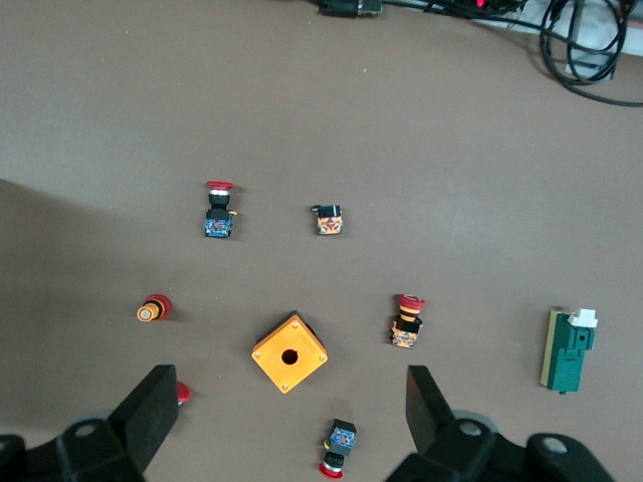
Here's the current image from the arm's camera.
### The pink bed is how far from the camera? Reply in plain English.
I can't answer that: there isn't a pink bed in the photo.

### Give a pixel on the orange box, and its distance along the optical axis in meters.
289,353, 0.537 metres

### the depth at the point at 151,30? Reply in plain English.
The image puts the point at 151,30 at a depth of 0.553 metres.

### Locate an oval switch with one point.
I don't see any oval switch in this image.

